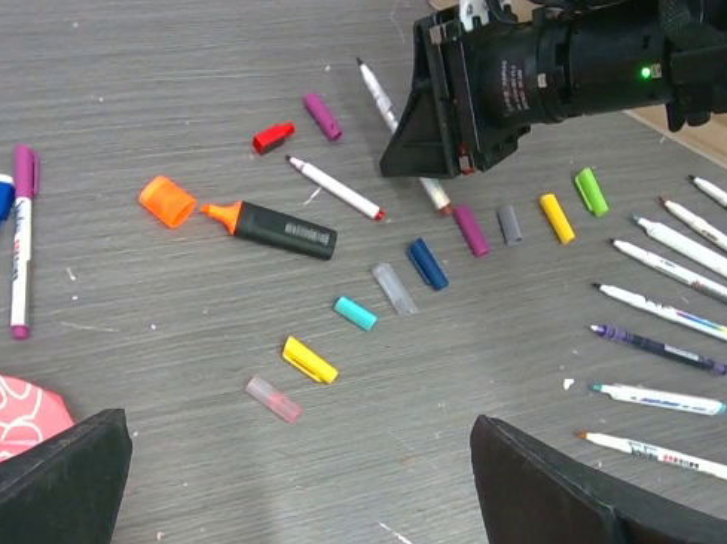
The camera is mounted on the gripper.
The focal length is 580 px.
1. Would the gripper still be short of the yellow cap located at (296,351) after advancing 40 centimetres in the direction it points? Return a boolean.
False
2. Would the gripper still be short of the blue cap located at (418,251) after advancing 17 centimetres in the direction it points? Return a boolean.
True
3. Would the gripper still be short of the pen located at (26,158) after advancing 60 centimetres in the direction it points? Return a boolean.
False
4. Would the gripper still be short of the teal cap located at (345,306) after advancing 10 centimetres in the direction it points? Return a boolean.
True
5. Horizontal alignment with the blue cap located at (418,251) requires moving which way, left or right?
right
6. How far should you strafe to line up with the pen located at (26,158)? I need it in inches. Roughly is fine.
left by 8
